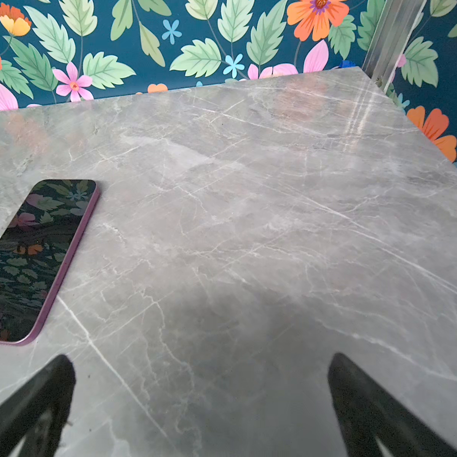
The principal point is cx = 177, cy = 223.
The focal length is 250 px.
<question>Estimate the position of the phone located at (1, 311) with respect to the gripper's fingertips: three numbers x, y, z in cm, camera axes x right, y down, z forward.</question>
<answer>[-14.4, 1.2, 9.4]</answer>
